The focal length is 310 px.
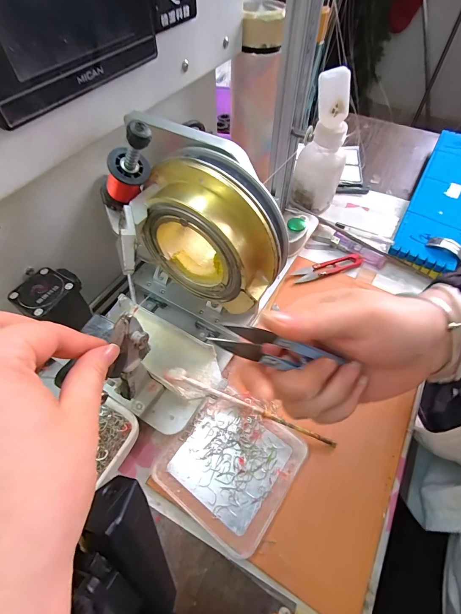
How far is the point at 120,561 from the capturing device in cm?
14.4

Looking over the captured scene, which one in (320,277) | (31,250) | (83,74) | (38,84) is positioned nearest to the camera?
(38,84)

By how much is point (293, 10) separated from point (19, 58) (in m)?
0.22

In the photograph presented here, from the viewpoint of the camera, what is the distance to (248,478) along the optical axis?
0.27 meters

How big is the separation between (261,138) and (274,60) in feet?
0.29

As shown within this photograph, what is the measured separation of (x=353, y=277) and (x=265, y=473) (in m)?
0.27

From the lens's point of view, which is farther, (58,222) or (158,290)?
(158,290)

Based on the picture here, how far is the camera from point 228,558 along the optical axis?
0.25 meters

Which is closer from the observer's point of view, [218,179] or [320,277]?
[218,179]

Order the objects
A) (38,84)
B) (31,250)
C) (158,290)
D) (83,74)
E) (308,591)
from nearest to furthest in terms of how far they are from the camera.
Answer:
(38,84) → (83,74) → (308,591) → (31,250) → (158,290)

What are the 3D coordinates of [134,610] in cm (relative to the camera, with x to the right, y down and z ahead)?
(-4.4, 14.0, 14.2)

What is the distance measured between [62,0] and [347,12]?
39.2cm

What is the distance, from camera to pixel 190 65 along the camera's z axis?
0.28 metres

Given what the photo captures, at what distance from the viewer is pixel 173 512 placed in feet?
0.86

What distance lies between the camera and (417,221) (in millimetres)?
436

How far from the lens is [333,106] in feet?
1.21

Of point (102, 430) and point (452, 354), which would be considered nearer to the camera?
point (452, 354)

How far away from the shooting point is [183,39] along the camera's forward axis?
0.26m

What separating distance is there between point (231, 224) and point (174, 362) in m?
0.16

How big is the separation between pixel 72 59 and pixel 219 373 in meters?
0.26

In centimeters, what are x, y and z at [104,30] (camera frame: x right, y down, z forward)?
(-8.1, -17.8, 19.9)

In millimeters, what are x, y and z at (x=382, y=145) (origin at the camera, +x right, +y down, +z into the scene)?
(293, -312, 597)

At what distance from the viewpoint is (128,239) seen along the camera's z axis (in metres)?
0.20
